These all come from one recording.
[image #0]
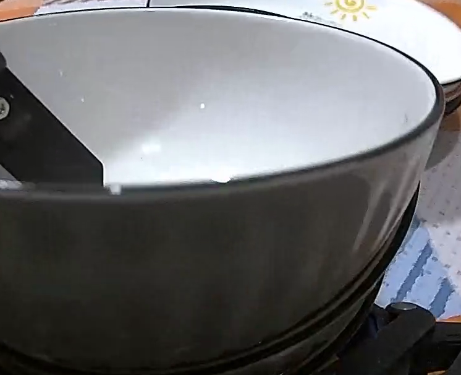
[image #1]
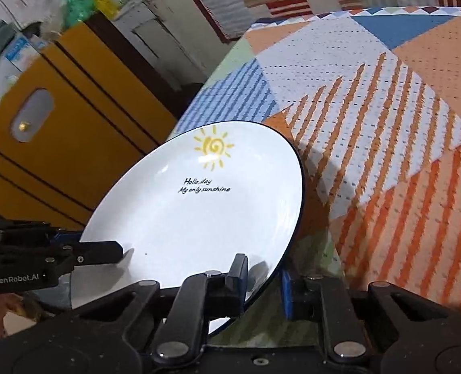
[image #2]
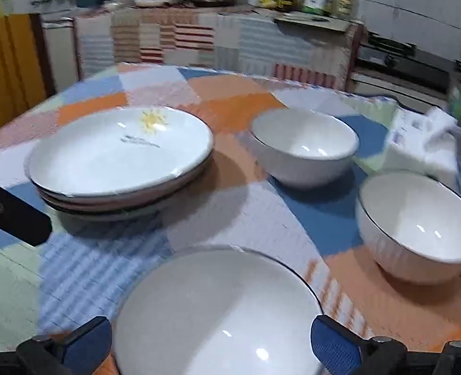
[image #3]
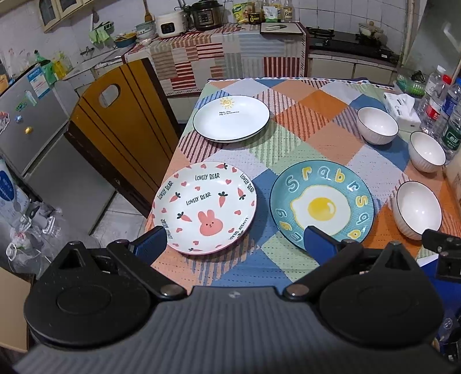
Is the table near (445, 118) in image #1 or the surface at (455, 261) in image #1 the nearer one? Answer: surface at (455, 261) in image #1
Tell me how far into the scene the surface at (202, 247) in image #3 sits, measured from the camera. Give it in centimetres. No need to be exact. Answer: 35
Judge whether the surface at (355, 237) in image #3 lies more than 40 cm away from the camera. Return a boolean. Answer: false
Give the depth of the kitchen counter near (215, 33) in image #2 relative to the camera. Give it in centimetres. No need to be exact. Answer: 140
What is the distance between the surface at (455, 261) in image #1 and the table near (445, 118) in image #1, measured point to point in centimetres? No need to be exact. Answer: 11
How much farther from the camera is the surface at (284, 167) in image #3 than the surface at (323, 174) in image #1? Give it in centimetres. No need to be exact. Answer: 25
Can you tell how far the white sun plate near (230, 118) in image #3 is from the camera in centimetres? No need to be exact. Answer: 59
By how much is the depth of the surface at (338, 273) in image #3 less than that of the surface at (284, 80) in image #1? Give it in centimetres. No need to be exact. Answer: 23
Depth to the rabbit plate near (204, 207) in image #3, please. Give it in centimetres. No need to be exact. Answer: 42
